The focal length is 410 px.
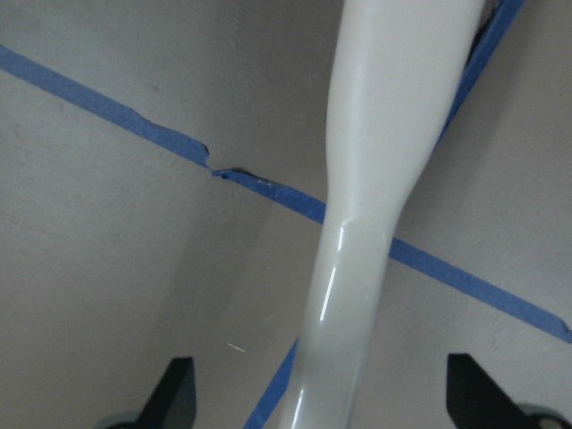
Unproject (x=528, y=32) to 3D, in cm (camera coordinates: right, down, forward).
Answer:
(9.3, -7.0, 16.1)

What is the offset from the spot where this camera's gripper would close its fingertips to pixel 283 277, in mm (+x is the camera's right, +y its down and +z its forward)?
(-15, -27, 47)

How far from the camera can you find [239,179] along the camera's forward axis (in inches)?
7.56

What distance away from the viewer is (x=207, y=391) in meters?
0.236

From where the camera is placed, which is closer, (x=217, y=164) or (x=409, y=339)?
(x=217, y=164)

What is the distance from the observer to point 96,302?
0.223m

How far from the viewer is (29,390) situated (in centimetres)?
24.9

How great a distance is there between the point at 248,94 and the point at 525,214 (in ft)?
0.441

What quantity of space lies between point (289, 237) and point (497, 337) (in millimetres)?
116

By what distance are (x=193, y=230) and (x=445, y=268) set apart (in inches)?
4.85

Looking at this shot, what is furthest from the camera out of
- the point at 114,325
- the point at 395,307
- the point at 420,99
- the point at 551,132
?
the point at 114,325

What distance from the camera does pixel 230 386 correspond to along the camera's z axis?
0.233 metres

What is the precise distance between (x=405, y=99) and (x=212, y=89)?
0.095 metres

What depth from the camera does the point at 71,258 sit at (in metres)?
0.215

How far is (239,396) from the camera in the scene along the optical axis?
0.771 ft

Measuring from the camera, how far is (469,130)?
0.575 feet

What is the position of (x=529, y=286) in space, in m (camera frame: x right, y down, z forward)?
(0.113, 0.036, 0.196)

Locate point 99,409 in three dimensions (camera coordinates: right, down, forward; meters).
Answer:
(-0.116, 0.120, 0.249)

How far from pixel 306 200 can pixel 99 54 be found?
0.365ft

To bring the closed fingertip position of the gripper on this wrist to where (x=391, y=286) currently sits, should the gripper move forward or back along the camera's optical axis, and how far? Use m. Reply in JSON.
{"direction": "forward", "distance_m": 0.043}

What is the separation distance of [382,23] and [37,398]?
28.1 cm

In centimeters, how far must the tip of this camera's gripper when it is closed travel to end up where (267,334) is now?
6.4

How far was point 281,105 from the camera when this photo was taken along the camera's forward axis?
18.0 cm

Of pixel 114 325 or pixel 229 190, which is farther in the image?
pixel 114 325

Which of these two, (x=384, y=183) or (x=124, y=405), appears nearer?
(x=384, y=183)

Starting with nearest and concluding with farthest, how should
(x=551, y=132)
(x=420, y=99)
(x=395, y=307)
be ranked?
(x=420, y=99), (x=551, y=132), (x=395, y=307)

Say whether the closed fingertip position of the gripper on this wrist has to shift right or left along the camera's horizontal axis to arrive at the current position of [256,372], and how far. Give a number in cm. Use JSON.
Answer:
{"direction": "left", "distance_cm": 3.0}
